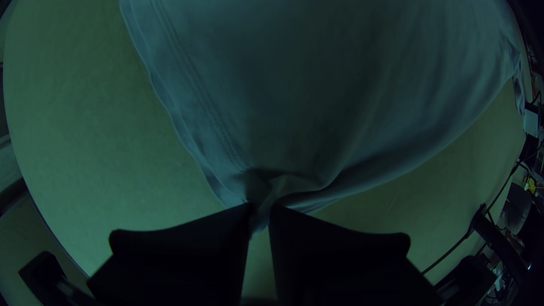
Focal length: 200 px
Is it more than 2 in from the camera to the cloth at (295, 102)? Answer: yes
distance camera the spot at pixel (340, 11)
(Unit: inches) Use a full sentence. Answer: The camera depth at the spot at pixel (340, 11) is 3.1 in.
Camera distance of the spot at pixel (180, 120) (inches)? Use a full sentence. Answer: In this image, the depth of the spot at pixel (180, 120) is roughly 4.0 in.
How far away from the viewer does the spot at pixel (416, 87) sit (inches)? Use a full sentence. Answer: From the lens, the spot at pixel (416, 87) is about 3.6 in away.
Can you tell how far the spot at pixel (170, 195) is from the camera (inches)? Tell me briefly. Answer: The spot at pixel (170, 195) sits 4.6 in from the camera.
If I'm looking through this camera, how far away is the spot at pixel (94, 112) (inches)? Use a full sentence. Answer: The photo places the spot at pixel (94, 112) at a depth of 3.8 in.
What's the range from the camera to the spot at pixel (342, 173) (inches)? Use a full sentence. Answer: The spot at pixel (342, 173) has a depth from the camera of 4.4 in.
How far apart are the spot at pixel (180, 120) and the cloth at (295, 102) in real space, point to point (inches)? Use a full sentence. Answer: distance from the spot at pixel (180, 120) to the cloth at (295, 102) is roughly 2.4 in
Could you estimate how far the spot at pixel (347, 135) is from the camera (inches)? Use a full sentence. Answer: From the viewpoint of this photo, the spot at pixel (347, 135) is 4.0 in away.
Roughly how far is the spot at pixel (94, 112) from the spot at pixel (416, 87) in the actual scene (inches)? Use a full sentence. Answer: As the crow flies, the spot at pixel (94, 112) to the spot at pixel (416, 87) is 8.5 in.
